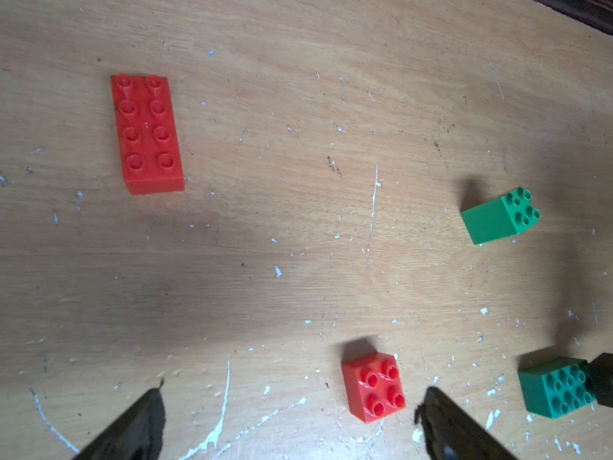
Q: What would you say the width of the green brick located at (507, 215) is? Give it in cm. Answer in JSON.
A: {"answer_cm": 3.2}
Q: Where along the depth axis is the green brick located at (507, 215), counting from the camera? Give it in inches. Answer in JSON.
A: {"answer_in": 8.9}
